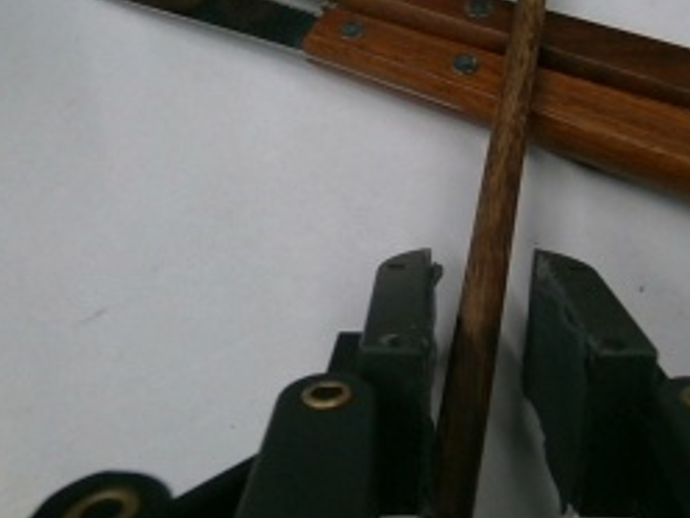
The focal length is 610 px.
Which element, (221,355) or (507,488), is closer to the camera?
(507,488)

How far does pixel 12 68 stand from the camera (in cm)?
16.1

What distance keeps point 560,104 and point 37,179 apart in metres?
0.12

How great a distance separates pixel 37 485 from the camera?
11.7 cm

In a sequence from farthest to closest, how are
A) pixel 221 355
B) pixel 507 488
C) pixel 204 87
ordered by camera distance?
1. pixel 204 87
2. pixel 221 355
3. pixel 507 488

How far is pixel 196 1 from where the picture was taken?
0.15 metres

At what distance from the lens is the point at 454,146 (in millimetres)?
129

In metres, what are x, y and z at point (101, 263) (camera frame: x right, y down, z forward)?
(-0.050, 0.001, 0.133)

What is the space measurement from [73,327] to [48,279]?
0.01 meters

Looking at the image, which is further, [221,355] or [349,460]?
[221,355]

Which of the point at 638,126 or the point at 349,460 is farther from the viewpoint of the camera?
the point at 638,126

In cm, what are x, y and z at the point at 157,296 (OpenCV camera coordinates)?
(-3.7, 0.8, 12.8)

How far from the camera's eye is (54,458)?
0.388 ft

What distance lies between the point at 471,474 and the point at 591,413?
0.052 feet

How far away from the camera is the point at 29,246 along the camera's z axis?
13.9 centimetres

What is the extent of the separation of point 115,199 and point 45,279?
0.02 meters

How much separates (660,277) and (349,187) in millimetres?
65

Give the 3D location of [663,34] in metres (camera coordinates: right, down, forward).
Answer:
(0.073, -0.051, 0.130)

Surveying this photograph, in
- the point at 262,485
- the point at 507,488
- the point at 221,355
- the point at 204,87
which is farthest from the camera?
the point at 204,87

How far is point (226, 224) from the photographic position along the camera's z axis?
0.431 ft

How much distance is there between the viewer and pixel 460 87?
12.0 cm

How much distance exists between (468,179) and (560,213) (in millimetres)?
20

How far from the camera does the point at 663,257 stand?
11.0cm
